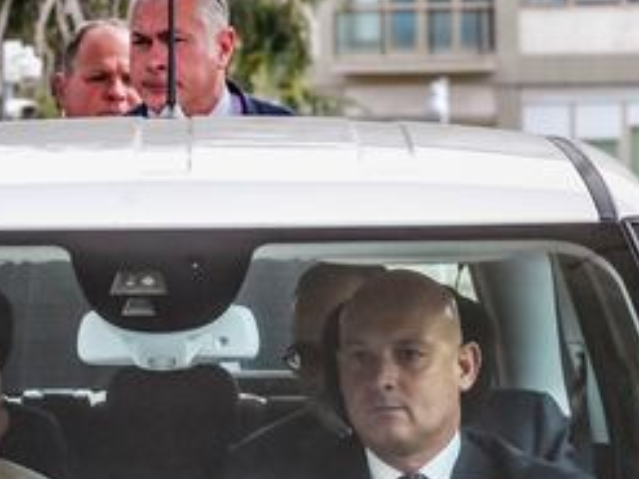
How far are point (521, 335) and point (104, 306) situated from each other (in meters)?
0.64

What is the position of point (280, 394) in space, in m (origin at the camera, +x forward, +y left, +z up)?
(7.02, 0.05, -0.20)

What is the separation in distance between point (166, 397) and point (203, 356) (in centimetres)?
10

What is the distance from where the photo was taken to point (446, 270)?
6917mm

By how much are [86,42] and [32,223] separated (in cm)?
877

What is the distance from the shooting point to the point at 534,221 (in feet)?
21.4

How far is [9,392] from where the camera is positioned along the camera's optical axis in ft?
22.4

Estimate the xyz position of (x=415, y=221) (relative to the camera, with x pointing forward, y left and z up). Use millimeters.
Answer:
(6472, -115, 22)

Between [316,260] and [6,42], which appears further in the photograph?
[6,42]

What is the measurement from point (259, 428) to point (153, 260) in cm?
30

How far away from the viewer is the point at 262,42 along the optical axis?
38851mm

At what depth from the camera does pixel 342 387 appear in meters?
7.05

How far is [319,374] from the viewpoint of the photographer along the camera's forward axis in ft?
23.2

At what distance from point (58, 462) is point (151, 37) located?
7.21 metres

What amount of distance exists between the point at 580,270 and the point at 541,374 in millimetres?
327

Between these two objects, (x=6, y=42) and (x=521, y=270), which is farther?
(x=6, y=42)

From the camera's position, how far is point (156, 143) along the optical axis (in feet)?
22.9

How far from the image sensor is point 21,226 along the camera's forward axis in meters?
6.46

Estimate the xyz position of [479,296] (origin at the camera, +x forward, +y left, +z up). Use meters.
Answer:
(7.12, -0.21, -0.08)

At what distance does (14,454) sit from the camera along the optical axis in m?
6.71

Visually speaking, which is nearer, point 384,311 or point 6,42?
point 384,311
